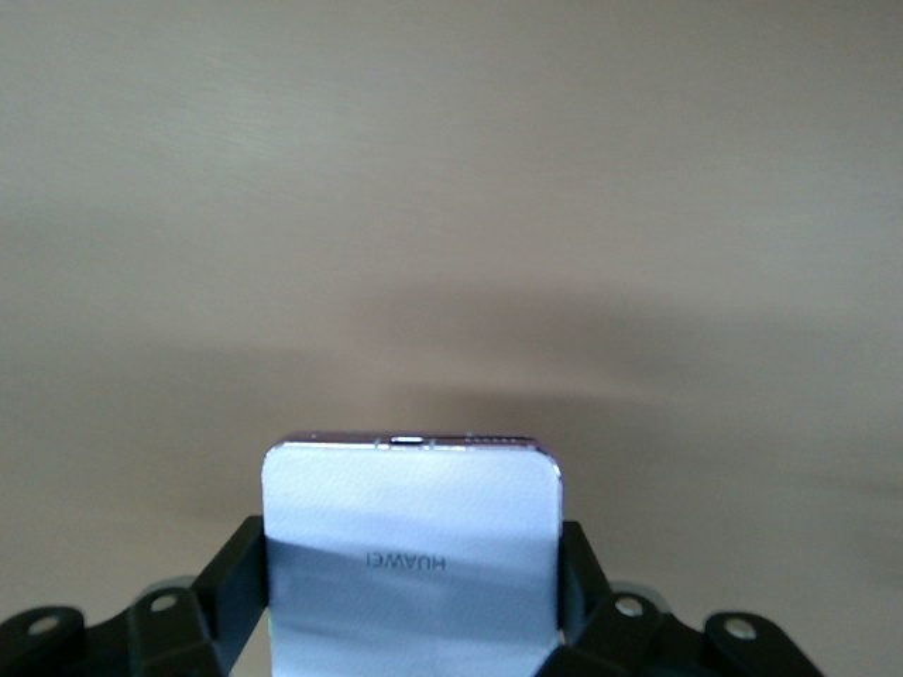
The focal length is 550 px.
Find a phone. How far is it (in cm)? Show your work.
Location: (412, 543)
Edges: (267, 554), (556, 554)
Size in the image = 556 - 267 = 289 px
Real size ~ 7.3 cm
Depth = focal length * real size / size in the image = 550 * 7.3 / 289 = 13.9 cm
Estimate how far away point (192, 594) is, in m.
0.113
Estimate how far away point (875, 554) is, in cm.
27.9
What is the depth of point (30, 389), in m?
0.268
